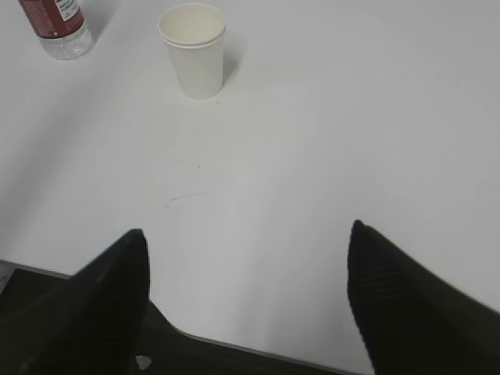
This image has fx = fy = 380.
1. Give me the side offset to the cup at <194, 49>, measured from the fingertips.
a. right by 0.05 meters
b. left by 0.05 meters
b. left by 0.05 meters
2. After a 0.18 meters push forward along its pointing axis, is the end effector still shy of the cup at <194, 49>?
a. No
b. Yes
b. Yes
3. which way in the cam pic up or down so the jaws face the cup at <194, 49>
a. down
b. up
b. up
